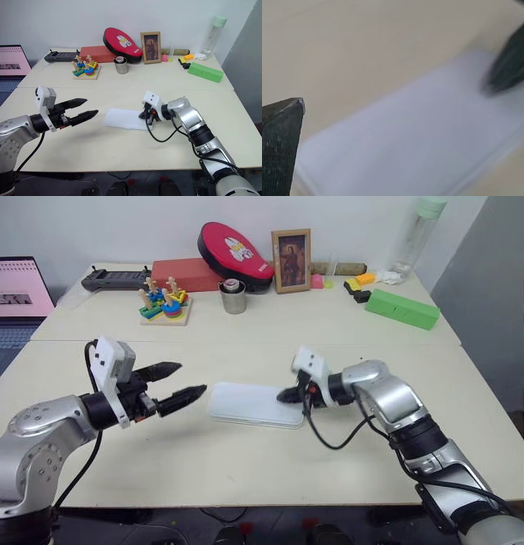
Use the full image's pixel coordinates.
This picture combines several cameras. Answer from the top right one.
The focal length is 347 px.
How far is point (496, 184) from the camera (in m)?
0.246
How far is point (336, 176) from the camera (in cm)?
23.4
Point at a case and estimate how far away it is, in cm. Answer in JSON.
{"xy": [412, 168], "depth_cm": 24.5}
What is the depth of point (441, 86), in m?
0.305
